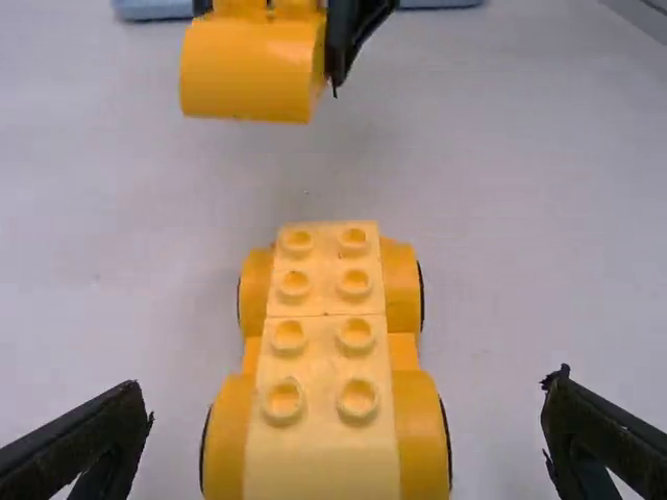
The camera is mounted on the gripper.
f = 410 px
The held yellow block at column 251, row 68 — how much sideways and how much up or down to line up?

2.2 centimeters to the left and 7.0 centimeters up

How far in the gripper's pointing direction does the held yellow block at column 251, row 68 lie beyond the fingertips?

Approximately 3.4 centimeters

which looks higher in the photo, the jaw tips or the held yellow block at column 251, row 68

The held yellow block at column 251, row 68

